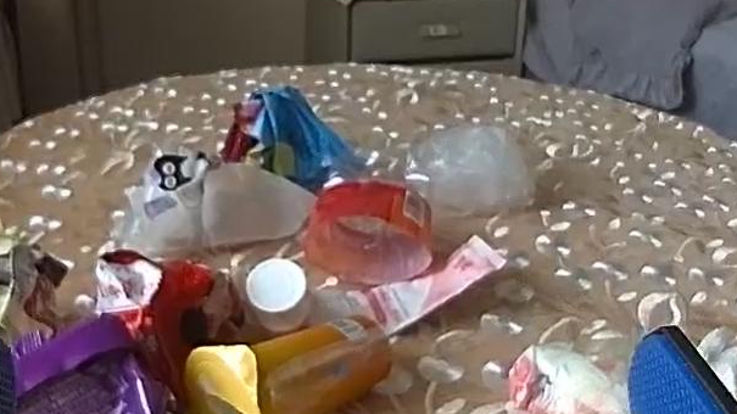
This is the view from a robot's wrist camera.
(1) Which way should a virtual pan shift the view, right or left, so that the white bag near <193, 196> drifts toward the edge?
Solution: right
(2) Would a gripper starting at the left edge of the image have less or more risk of hitting the white bag near <193, 196> than one at the right edge?
Solution: more
